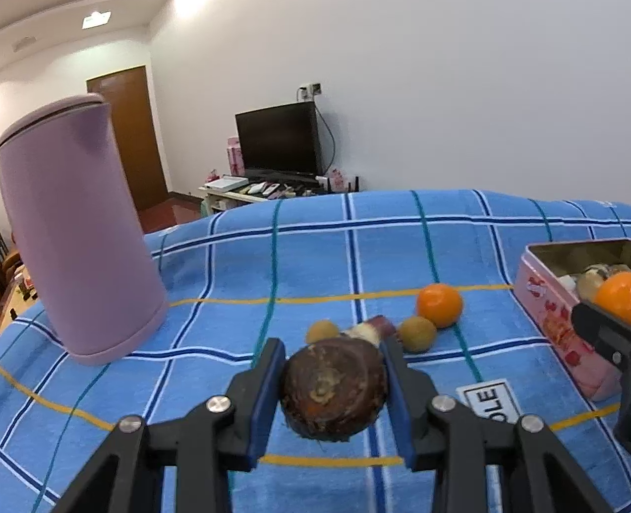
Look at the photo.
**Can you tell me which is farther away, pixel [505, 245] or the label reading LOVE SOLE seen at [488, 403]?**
Pixel [505, 245].

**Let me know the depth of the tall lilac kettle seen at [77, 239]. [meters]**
0.190 m.

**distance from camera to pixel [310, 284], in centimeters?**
29.1 cm.

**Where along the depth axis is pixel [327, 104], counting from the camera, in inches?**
63.8 in.

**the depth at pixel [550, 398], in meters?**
0.140 m.

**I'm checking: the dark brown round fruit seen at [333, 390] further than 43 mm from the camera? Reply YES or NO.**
YES.

